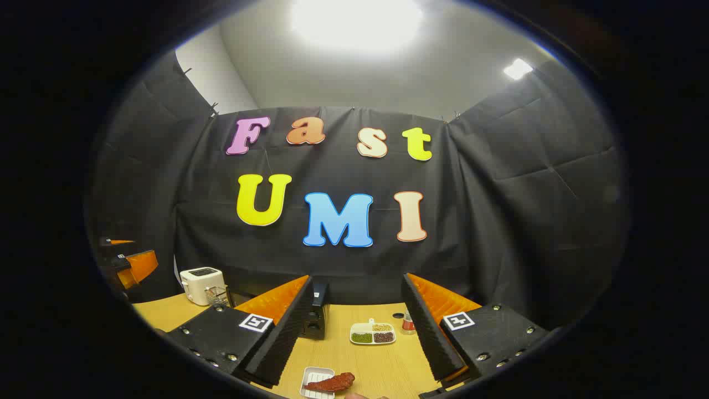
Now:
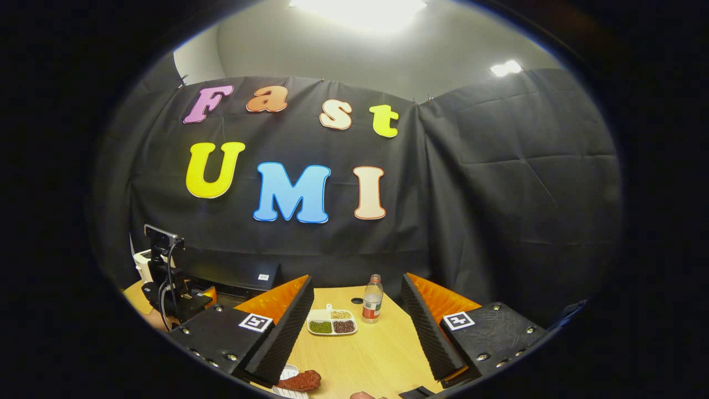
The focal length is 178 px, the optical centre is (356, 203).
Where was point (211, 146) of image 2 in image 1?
[259, 178]
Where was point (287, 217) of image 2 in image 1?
[334, 242]
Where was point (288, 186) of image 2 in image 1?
[334, 214]
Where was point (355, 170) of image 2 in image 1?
[396, 196]
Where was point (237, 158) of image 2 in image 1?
[285, 190]
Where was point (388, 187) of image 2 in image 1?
[428, 210]
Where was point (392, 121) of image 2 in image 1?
[425, 143]
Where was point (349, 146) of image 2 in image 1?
[388, 173]
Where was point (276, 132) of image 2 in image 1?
[318, 163]
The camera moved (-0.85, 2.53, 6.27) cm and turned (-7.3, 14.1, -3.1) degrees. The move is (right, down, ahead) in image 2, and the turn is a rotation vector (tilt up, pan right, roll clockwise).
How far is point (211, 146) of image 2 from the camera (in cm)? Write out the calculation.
Match in image 1: (259, 178)
Lens distortion: too large to triangulate
Depth ≈ 59.9 cm
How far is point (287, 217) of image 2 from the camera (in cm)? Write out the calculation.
Match in image 1: (334, 242)
Lens distortion: small
Without the rotation = (334, 242) rotated by (7.3, -14.1, 3.1) degrees = (286, 218)
Disparity in x = 286 - 287 = -1 px, too small to triangulate
Depth ≈ 70.7 cm
